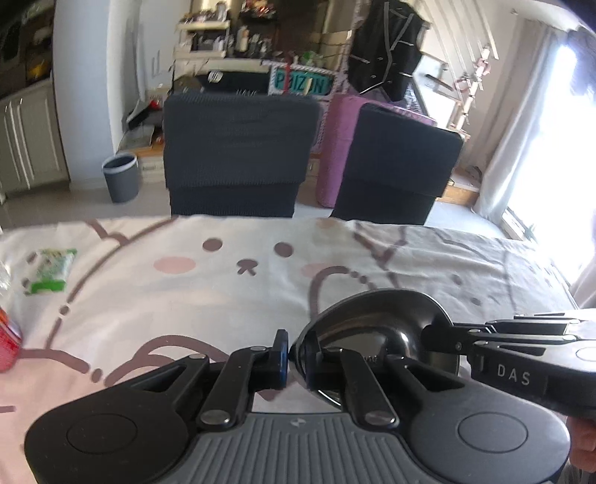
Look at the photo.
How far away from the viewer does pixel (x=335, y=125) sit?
144.9 cm
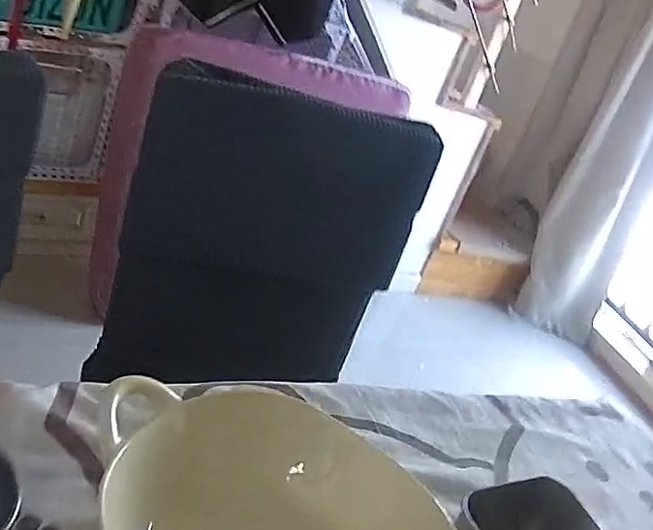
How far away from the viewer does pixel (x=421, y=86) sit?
215.7 cm
